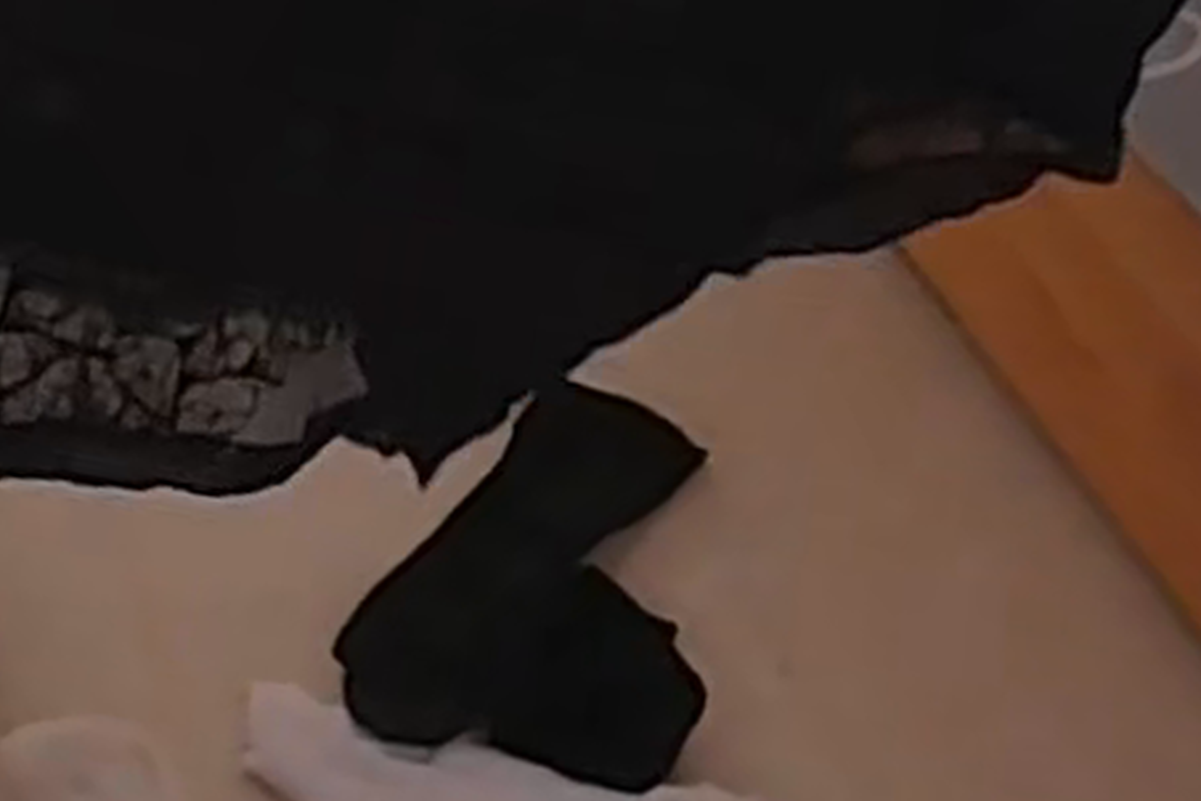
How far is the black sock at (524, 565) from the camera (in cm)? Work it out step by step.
Edges: (570, 381), (570, 778)
True size ≈ 17.3 cm
Size in pixels = 778 − 381 = 397 px
Focal length ≈ 1830 px
Distance from the camera = focal length × true size ÷ size in pixels = 1830 × 17.3 ÷ 397 = 79.7 cm
